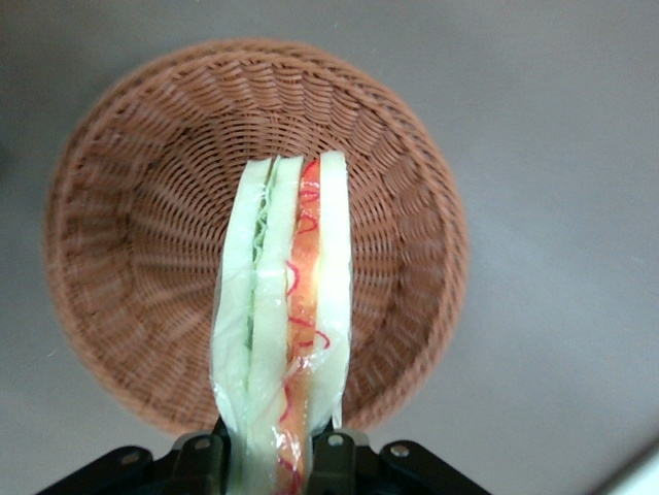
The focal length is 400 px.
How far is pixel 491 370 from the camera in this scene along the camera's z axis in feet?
1.137

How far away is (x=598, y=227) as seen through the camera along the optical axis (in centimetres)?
32.0

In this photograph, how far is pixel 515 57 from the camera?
29.6 cm

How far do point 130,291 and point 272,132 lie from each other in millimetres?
171

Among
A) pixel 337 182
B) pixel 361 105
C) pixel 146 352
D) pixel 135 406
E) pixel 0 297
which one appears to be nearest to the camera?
pixel 337 182

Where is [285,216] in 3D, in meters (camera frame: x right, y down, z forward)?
(-0.017, -0.013, 0.147)

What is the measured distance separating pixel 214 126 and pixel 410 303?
199 mm

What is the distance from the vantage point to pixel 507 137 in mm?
307

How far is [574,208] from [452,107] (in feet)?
0.417

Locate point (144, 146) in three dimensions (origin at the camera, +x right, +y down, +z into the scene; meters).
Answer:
(-0.137, -0.077, 0.290)

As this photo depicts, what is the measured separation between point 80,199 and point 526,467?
43.4 centimetres

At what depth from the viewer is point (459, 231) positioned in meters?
0.264

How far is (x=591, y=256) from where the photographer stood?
1.066ft

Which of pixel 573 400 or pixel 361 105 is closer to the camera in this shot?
pixel 361 105

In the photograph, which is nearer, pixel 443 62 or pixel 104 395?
pixel 443 62

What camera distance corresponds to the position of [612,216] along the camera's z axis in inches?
12.52

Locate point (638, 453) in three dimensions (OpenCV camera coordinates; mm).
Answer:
(277, 181, 360)

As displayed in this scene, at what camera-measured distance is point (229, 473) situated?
0.381 ft

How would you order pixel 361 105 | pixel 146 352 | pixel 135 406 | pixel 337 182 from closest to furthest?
pixel 337 182
pixel 361 105
pixel 135 406
pixel 146 352

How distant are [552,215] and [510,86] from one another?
10.6 cm

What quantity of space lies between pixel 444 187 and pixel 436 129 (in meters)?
0.070

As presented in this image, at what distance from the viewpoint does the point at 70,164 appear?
261 mm

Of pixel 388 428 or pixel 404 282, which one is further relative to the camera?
pixel 388 428
